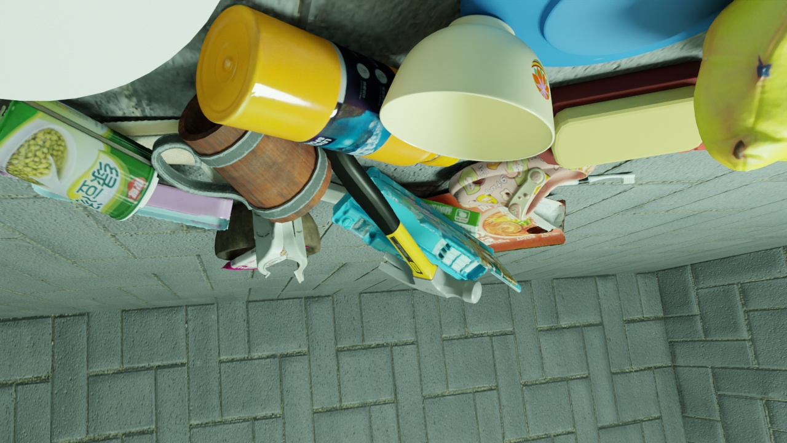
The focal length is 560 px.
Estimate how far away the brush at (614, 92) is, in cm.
53.4
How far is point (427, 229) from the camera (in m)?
0.702
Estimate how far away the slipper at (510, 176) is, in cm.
74.7
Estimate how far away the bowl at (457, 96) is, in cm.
38.9
